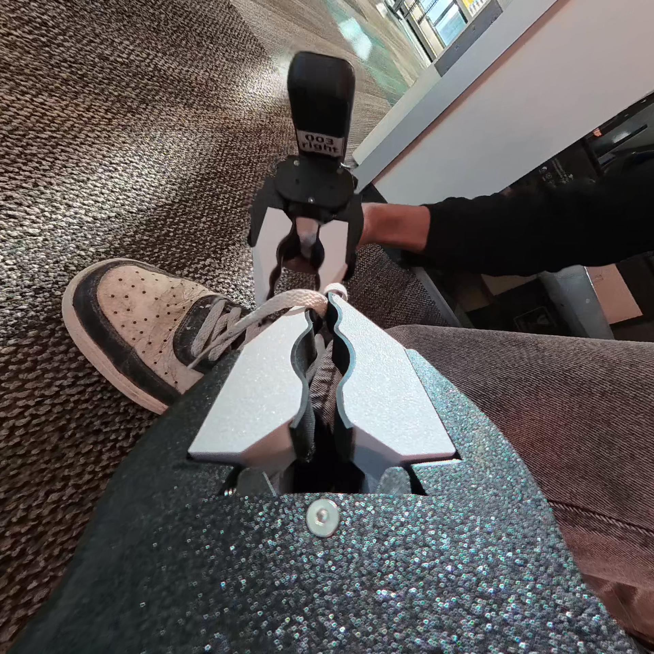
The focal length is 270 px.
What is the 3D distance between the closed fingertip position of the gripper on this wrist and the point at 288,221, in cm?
11.7

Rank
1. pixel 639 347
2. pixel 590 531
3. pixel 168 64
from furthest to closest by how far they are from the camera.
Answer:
1. pixel 168 64
2. pixel 639 347
3. pixel 590 531

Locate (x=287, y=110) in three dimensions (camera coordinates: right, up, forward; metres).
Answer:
(-0.083, 0.457, 0.581)

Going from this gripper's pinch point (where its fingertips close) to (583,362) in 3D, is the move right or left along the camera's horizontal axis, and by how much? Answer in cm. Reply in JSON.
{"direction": "right", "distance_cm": 16.2}

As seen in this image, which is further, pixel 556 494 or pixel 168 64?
pixel 168 64

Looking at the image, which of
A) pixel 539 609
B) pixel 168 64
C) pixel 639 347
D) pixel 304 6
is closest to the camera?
pixel 539 609

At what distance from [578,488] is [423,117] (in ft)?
1.827

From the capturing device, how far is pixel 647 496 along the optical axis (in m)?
0.126

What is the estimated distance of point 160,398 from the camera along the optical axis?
0.210 meters

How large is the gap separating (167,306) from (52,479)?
131 millimetres

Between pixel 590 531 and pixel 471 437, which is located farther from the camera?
pixel 590 531

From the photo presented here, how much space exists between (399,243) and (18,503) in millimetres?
379

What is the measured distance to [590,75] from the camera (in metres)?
0.376

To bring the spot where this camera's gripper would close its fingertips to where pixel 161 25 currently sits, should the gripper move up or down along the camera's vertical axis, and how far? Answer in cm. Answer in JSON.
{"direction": "up", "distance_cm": 44.4}

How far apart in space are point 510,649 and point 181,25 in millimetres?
730

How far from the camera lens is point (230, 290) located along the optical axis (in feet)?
1.049

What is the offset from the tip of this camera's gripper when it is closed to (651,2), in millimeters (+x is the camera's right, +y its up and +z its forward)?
(388, 373, 175)

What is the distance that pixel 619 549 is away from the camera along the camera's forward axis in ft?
0.424

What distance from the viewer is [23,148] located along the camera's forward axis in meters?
0.237

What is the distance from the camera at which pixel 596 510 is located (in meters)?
0.133

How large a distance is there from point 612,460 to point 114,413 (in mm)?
315

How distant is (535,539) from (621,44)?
0.608 meters

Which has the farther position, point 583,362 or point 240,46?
point 240,46

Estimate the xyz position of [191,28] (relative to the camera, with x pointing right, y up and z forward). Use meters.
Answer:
(-0.230, 0.506, 0.465)

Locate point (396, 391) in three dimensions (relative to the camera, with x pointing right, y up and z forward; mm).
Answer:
(20, -19, 81)

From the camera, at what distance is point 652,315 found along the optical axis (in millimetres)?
1113

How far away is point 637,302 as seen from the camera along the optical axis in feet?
3.656
